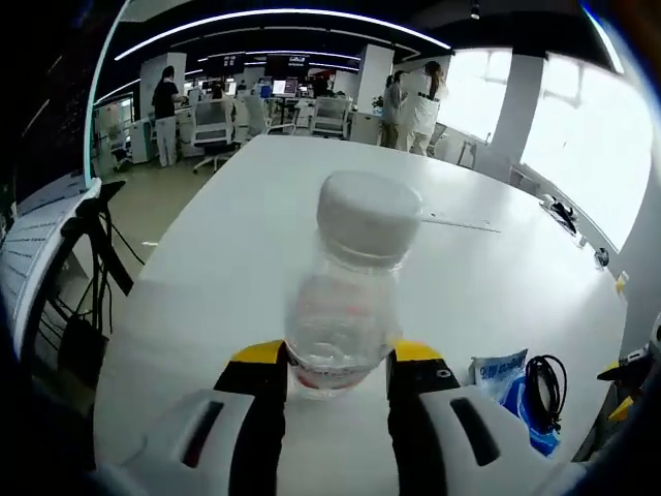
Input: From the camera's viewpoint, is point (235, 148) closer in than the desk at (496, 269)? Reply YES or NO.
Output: NO
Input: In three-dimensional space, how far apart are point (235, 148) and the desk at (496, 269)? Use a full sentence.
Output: A straight line from point (235, 148) to the desk at (496, 269) would be 274cm long.
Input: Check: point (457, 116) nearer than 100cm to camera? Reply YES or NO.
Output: NO
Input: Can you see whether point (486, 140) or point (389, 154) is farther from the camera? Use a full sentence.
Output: Comparing point (486, 140) with point (389, 154), the object at greater depth is point (486, 140).
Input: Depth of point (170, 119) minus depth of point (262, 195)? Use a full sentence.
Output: Point (170, 119) is more remote from the camera than point (262, 195) by 145cm.
